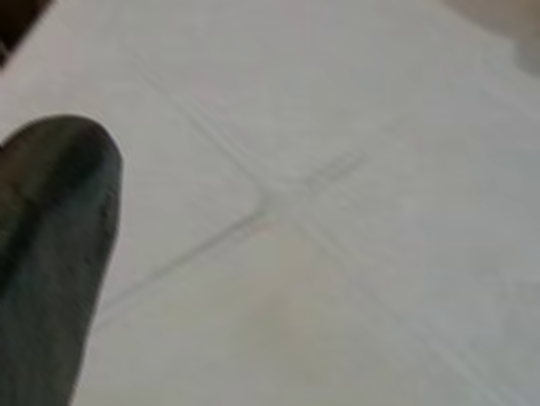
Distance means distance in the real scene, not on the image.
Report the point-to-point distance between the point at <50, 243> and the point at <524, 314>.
0.141 metres

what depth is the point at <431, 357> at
0.173 metres

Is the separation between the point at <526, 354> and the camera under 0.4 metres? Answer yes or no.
yes

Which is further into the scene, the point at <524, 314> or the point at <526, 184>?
the point at <526, 184>

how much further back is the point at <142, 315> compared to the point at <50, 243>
0.095 metres

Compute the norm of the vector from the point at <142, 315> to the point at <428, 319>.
0.068 metres

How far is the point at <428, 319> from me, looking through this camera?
0.182 metres

